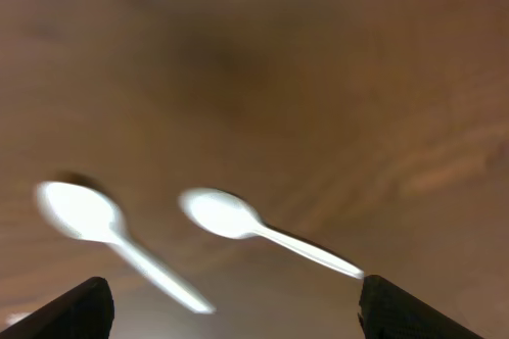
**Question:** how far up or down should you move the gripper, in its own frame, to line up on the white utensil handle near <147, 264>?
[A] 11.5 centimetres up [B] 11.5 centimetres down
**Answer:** [B] 11.5 centimetres down

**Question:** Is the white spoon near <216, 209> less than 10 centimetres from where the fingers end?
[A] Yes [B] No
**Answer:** [B] No

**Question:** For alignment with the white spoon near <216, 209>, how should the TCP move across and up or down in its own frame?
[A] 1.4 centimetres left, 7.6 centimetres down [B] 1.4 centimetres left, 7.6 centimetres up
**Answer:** [A] 1.4 centimetres left, 7.6 centimetres down

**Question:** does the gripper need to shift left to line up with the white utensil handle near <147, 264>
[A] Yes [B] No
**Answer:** [A] Yes

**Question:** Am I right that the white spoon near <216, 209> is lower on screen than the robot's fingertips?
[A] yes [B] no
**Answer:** [B] no

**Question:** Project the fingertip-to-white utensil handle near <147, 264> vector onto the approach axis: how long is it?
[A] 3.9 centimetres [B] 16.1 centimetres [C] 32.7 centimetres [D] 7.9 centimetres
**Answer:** [B] 16.1 centimetres

